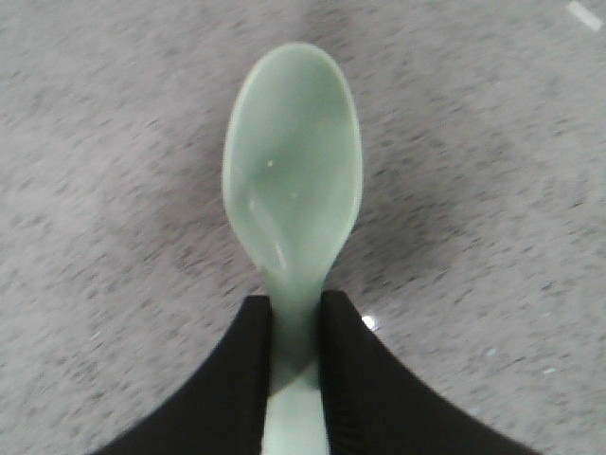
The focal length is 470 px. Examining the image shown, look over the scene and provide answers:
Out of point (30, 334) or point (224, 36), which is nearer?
point (30, 334)

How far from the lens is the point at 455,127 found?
23.2cm

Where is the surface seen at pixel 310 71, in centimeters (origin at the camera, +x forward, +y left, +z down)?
(14.1, -0.5, -4.1)

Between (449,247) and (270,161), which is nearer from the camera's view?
(270,161)

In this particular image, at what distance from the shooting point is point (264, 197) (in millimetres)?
129

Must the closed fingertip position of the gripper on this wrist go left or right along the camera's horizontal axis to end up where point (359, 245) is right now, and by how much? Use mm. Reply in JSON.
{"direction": "right", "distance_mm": 31}

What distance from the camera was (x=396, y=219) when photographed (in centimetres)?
22.1

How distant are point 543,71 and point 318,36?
0.11 m

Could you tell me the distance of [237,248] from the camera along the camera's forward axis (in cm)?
21.7

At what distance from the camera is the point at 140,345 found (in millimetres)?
208

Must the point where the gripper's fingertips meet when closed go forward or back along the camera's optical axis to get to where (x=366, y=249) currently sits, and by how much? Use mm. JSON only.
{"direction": "forward", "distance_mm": 97}

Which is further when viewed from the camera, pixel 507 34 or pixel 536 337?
pixel 507 34

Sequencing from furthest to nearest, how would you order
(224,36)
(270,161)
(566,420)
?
(224,36) → (566,420) → (270,161)

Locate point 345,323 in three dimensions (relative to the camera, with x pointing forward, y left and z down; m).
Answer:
(0.098, -0.011, 0.024)

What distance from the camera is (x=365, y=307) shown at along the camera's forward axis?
212mm

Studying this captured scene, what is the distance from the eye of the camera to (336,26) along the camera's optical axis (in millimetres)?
236

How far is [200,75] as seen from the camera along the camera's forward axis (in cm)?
23.3

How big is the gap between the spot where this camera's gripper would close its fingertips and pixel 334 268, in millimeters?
96

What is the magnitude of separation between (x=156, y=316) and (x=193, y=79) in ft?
0.38

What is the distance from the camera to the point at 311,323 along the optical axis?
0.11 metres

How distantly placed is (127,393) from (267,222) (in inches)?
4.95

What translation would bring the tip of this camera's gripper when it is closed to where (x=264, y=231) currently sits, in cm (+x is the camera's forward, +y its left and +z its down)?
(0.5, 0.8, -2.4)

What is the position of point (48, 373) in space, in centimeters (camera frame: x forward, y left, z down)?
(20.6, 10.6, 7.2)

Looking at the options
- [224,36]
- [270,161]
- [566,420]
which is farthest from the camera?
[224,36]

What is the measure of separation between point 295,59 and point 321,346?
3.25 inches

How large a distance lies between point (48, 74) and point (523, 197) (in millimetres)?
238

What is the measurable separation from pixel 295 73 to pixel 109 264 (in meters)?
0.13
